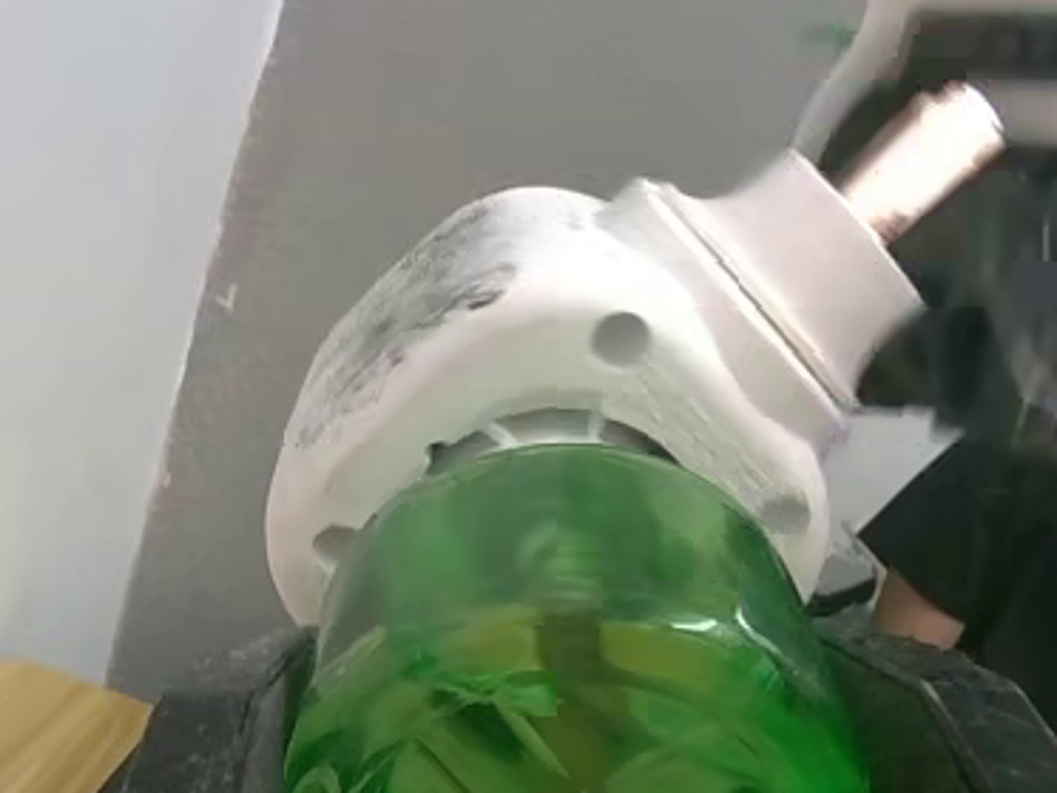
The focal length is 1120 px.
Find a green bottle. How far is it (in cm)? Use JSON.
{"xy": [575, 780], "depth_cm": 8.2}
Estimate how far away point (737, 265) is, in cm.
11.6
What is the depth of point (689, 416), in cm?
11.0
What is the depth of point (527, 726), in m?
0.080
